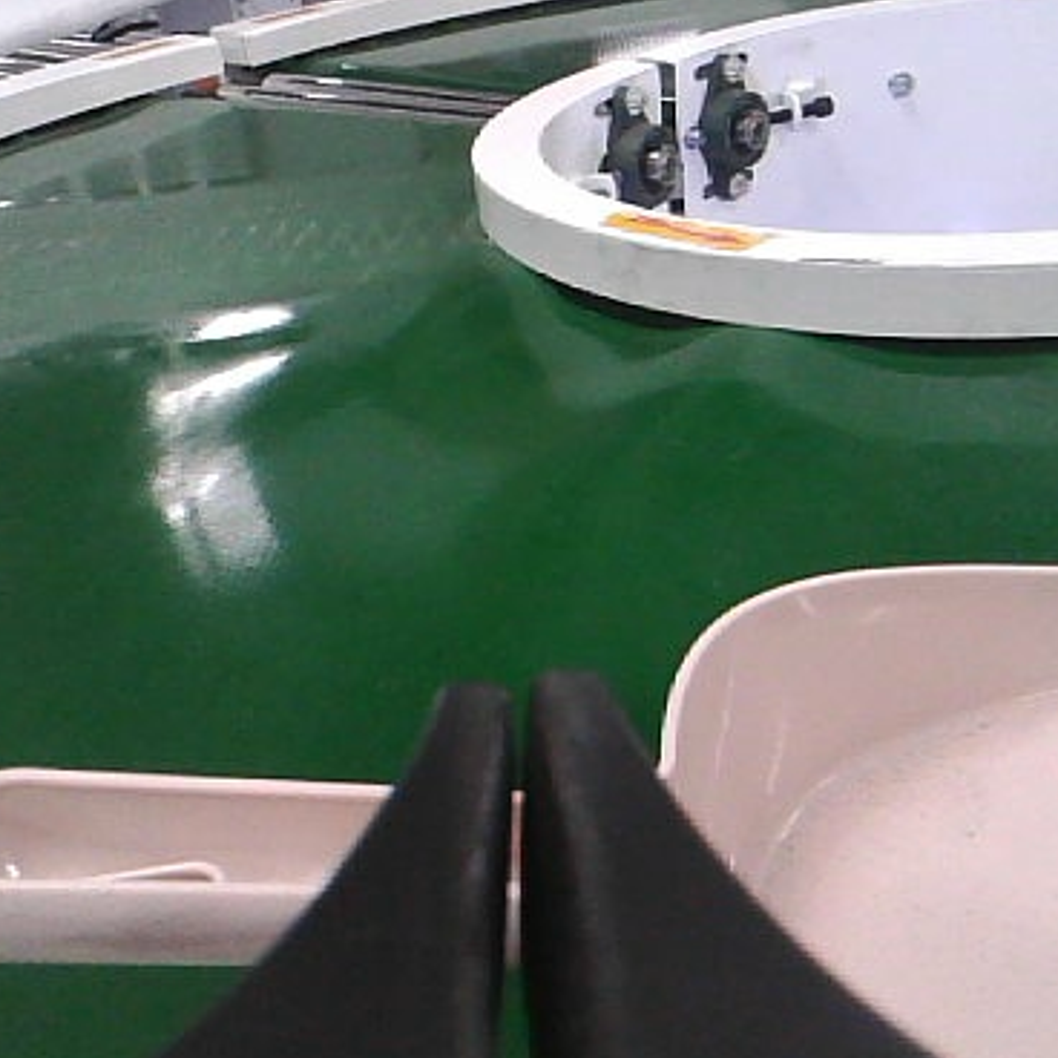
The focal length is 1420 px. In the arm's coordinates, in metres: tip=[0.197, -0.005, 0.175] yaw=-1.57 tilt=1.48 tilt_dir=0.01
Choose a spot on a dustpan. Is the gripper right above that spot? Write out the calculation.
Dustpan: pixel (1010, 855)
Spot straight below the gripper: below the picture
Gap right in the picture ≈ 0.093 m
Gap up in the picture ≈ 0.146 m
Picture right, in the arm's axes = (cos(yaw), sin(yaw)) = (cos(-1.57), sin(-1.57)) = (0.001, -1.000)
Picture up, in the arm's axes = (-sin(yaw), cos(yaw)) = (1.000, 0.001)
Move = gap right · picture right + gap up · picture up = 0.093 · (0.001, -1.000) + 0.146 · (1.000, 0.001) = (0.146, -0.093) m
New position = tip + move = (0.197, -0.005) + (0.146, -0.093) = (0.343, -0.098) m
Distance to move = √(0.146² + (-0.093)²) = 0.173 m
Lined up (within 0.02 m)? 0.173 ≥ 0.02, so no
